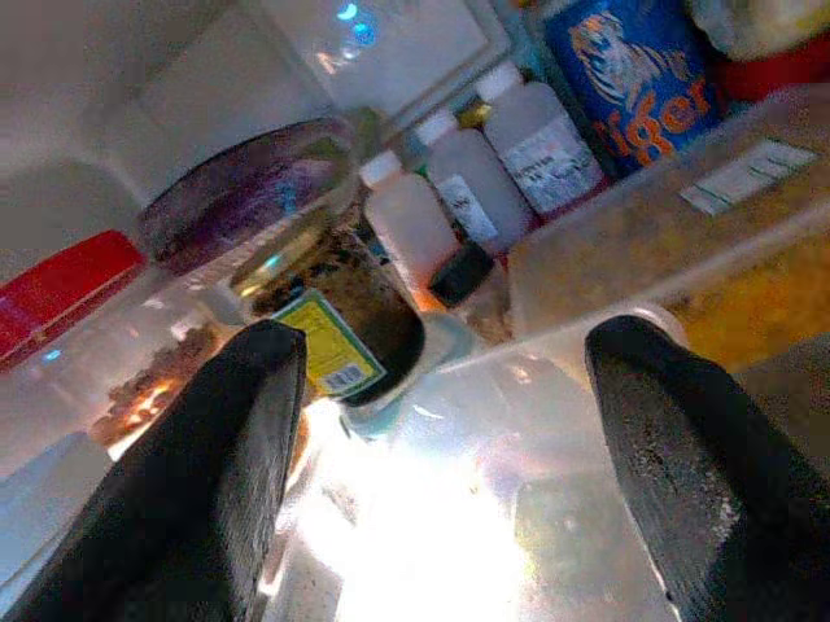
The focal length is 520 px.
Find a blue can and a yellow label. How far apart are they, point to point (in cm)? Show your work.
Blue can: at (629, 57), depth ≈ 25.5 cm
Yellow label: at (341, 368), depth ≈ 24.4 cm
Difference across the image ≈ 20.6 cm
Depth difference = 25.5 − 24.4 = 1.1 cm
Straight-line distance = √(difference across the image² + depth difference²) = √(20.6² + 1.1²) = 20.6 cm
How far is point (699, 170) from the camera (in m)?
0.241
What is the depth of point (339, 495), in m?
0.242
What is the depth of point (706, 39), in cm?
26.1
